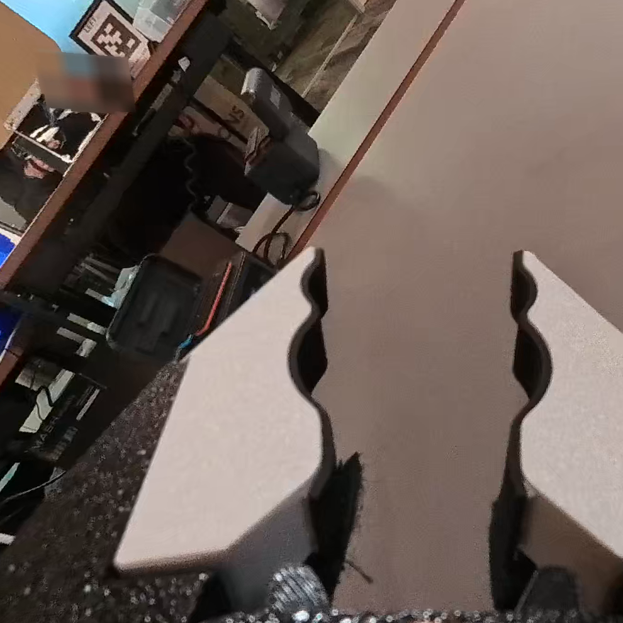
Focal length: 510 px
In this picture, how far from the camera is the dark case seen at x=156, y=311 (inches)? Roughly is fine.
14
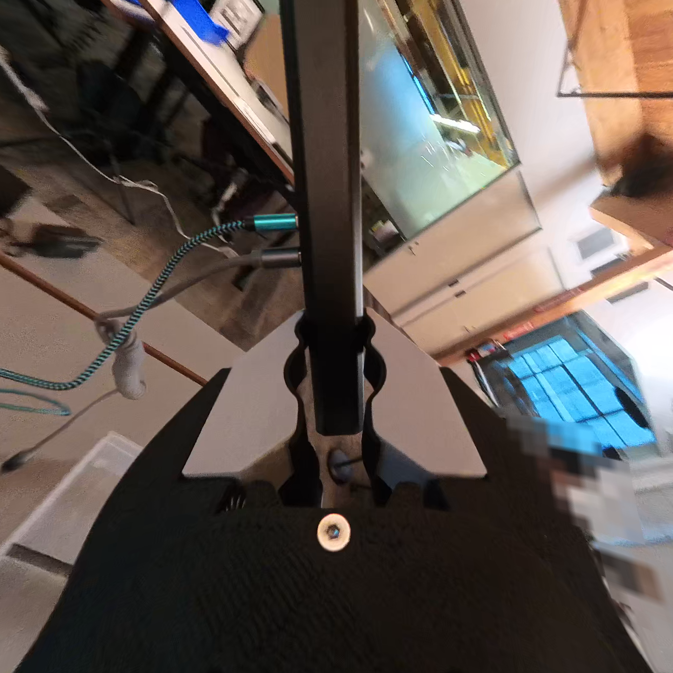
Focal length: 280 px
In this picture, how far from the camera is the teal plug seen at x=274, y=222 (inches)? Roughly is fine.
5
